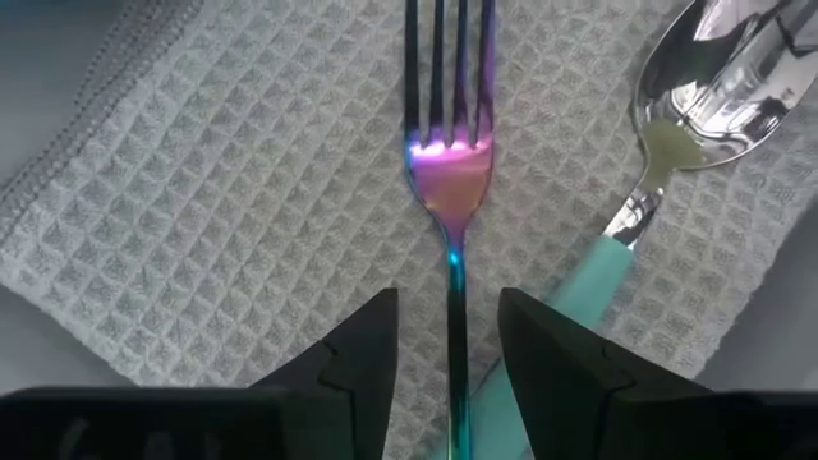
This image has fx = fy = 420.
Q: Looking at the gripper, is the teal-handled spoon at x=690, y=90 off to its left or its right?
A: Right, no doubt.
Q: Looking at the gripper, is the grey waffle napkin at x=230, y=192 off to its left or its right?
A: Left, no doubt.
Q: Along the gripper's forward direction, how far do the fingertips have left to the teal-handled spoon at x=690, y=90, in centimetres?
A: 2.0 cm or so.
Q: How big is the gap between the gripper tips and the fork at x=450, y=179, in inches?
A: Estimated at 1.3 in.
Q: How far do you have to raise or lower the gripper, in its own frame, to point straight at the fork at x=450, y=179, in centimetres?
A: Go 3.0 cm up.
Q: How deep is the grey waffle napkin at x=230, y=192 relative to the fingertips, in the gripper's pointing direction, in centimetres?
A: 1.1 cm more.
